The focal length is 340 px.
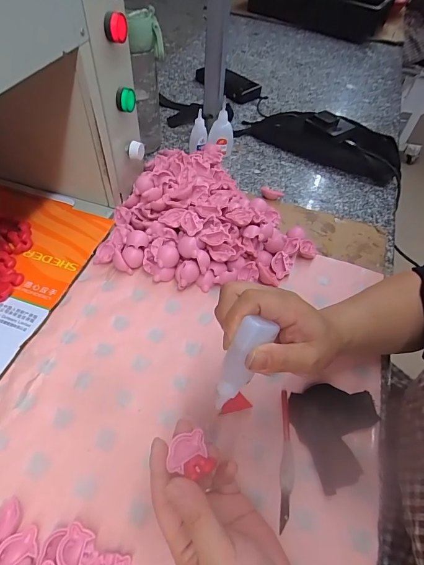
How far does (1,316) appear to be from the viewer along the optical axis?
0.38 meters

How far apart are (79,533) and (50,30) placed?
42.6 cm

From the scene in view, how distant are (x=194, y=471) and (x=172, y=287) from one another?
0.24m

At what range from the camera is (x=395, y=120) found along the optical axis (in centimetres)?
74.8

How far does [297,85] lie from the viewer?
2.643ft

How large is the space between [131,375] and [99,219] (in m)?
0.23

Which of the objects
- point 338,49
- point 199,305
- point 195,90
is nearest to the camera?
point 199,305

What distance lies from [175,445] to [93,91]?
0.38 meters

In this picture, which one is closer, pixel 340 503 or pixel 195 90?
pixel 340 503

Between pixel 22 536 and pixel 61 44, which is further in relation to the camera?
pixel 61 44

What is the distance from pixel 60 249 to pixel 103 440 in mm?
243

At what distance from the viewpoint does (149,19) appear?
0.47 metres

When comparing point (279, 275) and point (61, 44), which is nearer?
point (61, 44)

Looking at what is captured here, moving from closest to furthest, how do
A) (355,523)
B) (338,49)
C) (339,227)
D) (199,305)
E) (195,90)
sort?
(355,523), (199,305), (339,227), (195,90), (338,49)

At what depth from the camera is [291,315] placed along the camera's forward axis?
0.25 meters

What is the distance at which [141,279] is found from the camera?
17.40 inches

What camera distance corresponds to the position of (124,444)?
0.32 m

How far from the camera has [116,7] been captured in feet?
1.23

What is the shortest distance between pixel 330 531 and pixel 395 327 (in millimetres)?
196

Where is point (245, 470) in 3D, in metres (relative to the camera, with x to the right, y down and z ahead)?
(0.031, 0.173, 0.317)

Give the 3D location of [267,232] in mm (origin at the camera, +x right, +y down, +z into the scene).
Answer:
(72, -65, 450)

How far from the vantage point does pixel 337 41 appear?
95.7 centimetres

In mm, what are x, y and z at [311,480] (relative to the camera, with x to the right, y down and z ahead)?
(90, 180, 313)
